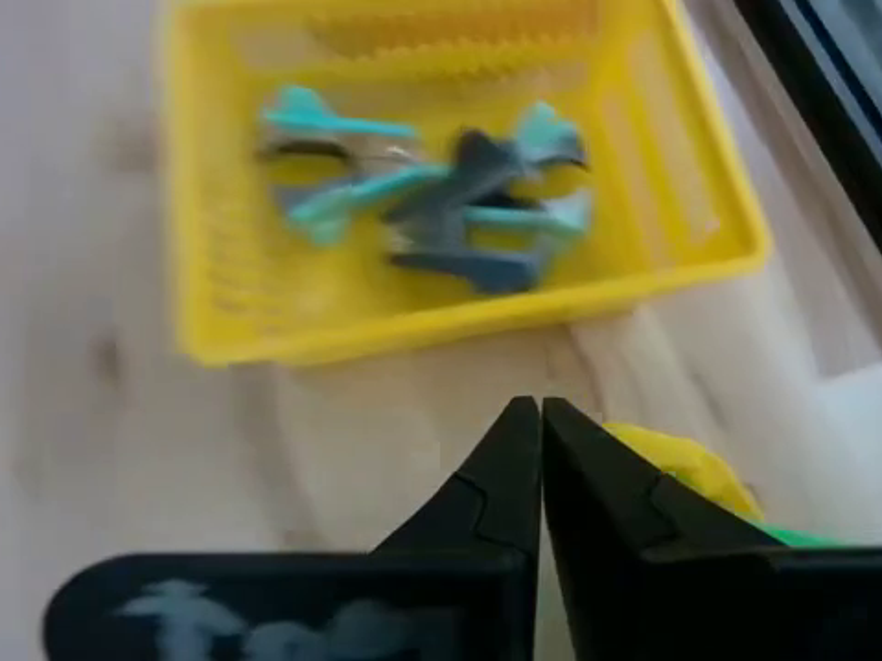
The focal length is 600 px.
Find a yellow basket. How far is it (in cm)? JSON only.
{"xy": [439, 65], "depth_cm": 21.0}
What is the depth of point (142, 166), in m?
0.22
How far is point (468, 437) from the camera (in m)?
0.20
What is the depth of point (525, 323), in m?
0.21
